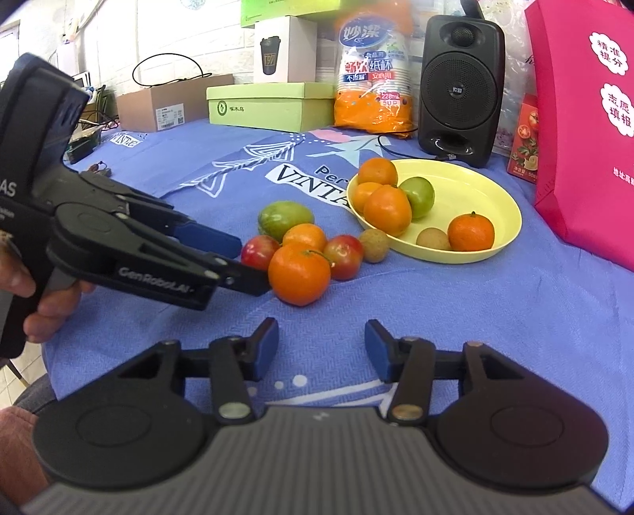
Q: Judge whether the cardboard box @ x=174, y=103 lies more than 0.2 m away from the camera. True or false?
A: true
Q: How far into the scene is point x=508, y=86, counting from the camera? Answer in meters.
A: 0.379
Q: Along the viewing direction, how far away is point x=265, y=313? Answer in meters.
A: 0.183
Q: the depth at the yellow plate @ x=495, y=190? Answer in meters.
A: 0.292
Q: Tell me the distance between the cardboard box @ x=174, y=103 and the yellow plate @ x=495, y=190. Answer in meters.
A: 0.706
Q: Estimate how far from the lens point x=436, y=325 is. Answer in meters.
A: 0.174
